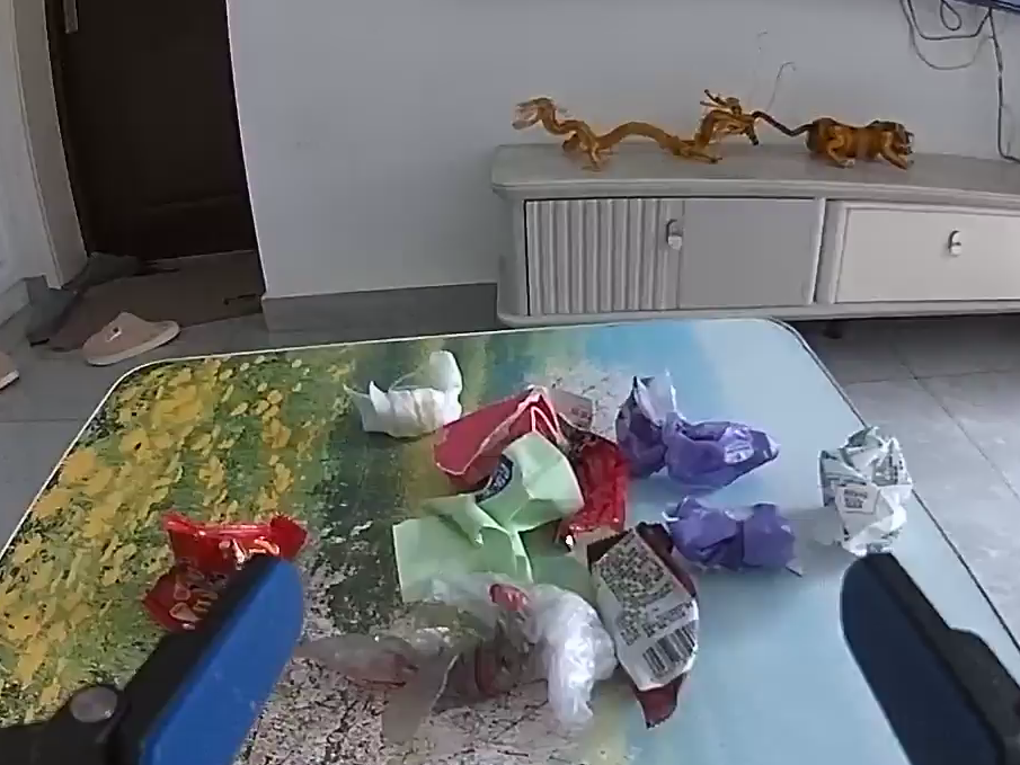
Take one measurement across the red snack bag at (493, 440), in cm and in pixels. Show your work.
True size ≈ 7.1 cm
Edge pixels: (439, 466), (555, 412)
Size in the image = √((555 - 439)² + (466 - 412)²) = 128 px
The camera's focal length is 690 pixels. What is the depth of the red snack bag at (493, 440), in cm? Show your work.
Distance from the camera = focal length · true size / size in the image = 690 · 7.1 / 128 = 38.3 cm
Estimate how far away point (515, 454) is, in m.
0.332
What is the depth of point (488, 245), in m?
1.545
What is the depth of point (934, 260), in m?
1.338
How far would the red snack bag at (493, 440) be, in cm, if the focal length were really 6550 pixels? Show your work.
Distance from the camera = focal length · true size / size in the image = 6550 · 7.1 / 128 = 363.3 cm
